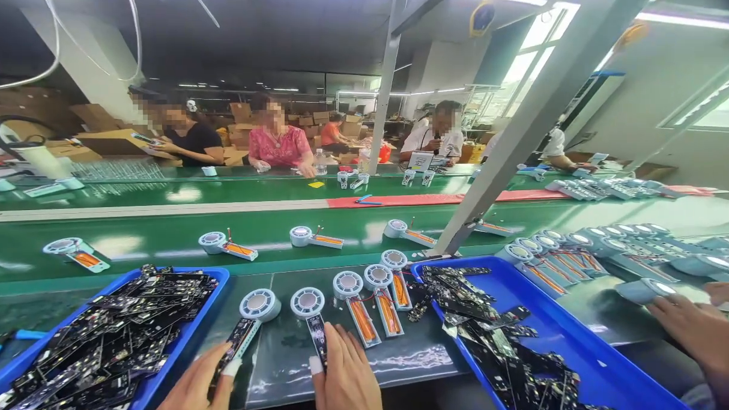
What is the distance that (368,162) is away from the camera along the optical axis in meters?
1.080

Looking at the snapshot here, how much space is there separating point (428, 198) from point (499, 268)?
44.2cm

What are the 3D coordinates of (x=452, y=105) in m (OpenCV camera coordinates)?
(0.541, -0.825, 1.260)

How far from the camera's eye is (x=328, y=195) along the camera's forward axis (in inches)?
43.96

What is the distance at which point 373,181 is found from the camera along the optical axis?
1040mm

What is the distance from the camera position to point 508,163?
1.137 feet

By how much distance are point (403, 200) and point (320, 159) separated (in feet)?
8.901

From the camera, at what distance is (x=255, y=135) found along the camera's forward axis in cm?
107.3

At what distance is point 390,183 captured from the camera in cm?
109.5

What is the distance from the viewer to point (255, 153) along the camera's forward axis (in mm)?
1135

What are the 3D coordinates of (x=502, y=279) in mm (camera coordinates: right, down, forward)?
(324, 234, 491)

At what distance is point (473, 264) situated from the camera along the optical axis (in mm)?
515

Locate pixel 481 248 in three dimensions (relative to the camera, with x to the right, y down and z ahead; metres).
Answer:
(0.330, 0.167, 0.584)

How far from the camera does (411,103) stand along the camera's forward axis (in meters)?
5.028
